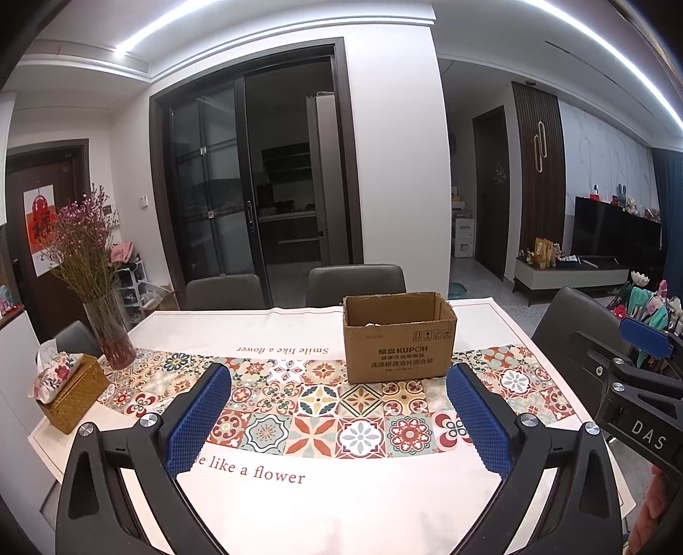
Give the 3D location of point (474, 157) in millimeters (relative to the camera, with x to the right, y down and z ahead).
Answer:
(1946, -1905, 3058)

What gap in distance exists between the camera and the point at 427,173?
1.448 meters

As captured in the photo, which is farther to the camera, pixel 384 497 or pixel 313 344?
pixel 313 344

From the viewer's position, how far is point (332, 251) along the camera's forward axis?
192.5 centimetres

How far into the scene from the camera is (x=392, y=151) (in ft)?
4.657

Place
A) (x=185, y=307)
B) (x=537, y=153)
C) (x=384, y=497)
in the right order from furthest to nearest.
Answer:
(x=537, y=153) > (x=185, y=307) > (x=384, y=497)

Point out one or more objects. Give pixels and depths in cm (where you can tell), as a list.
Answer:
- tiled runner [325,410]: 49.8 cm
- cardboard box [399,337]: 50.5 cm
- wicker tissue holder [71,391]

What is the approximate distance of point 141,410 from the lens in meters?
0.469

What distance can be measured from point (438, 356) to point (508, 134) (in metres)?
2.882

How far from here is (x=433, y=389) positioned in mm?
517

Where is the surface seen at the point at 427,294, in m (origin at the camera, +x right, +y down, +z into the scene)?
(0.218, 0.010, 0.621)

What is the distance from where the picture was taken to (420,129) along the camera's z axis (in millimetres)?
1338

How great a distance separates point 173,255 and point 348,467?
82.74 inches

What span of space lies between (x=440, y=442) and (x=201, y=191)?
6.753ft

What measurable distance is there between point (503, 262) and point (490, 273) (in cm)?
30.5

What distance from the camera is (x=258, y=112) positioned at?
2.924m

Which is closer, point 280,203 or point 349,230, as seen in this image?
point 349,230

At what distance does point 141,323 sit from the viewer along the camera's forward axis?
91.2 cm
